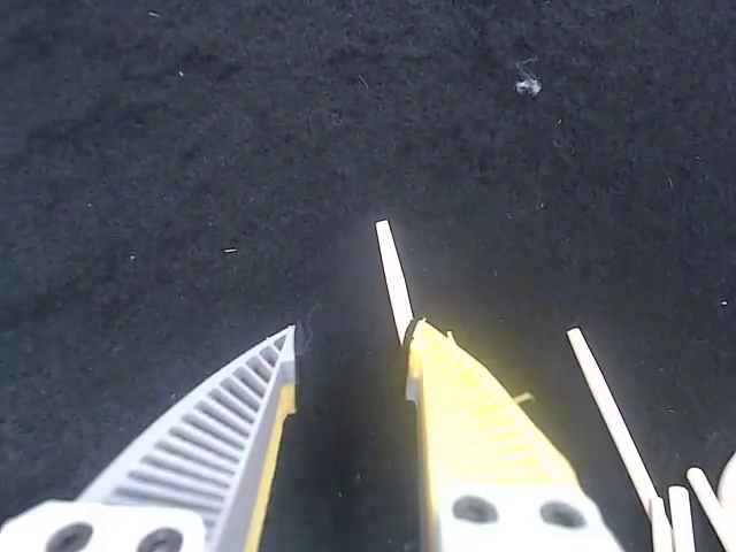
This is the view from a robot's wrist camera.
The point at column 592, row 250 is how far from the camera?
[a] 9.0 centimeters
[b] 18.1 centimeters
b
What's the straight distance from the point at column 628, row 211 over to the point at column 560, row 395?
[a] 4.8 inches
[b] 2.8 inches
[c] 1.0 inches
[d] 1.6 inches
b
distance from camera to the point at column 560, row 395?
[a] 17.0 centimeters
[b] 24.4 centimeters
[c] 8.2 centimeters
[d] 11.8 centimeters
a
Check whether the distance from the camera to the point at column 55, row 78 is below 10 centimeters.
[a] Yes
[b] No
b
